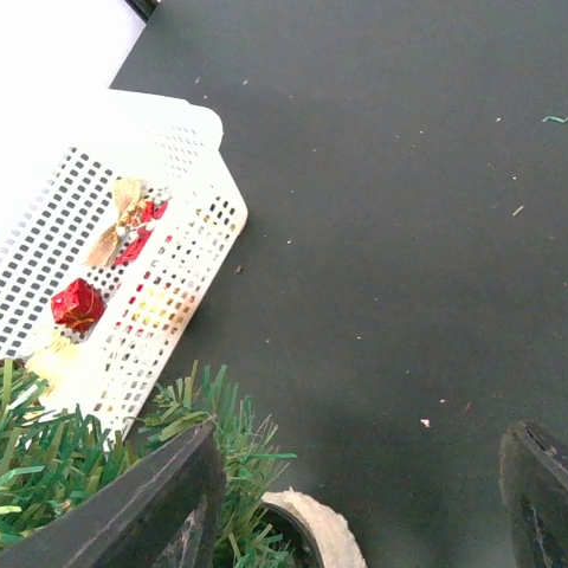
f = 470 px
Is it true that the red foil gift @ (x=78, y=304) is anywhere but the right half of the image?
yes
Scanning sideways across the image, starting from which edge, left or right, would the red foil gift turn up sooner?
left
